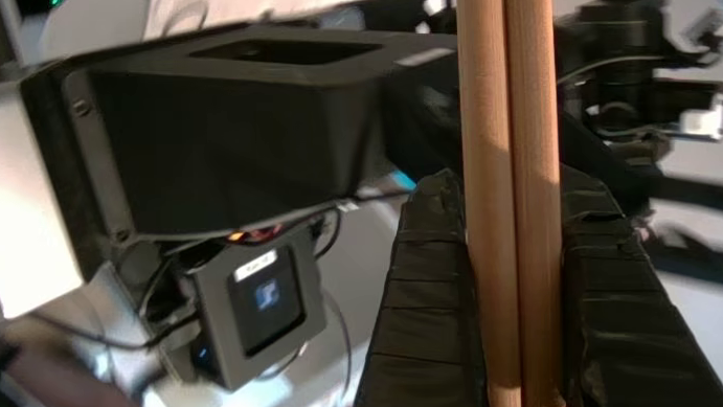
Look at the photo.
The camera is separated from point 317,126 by 13in.
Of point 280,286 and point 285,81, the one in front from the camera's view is point 285,81.
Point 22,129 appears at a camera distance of 17in.
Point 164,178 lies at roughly 18in from the camera.
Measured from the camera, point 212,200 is 17in away.
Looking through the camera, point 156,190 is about 18in away.
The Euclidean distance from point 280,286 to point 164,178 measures 6in.
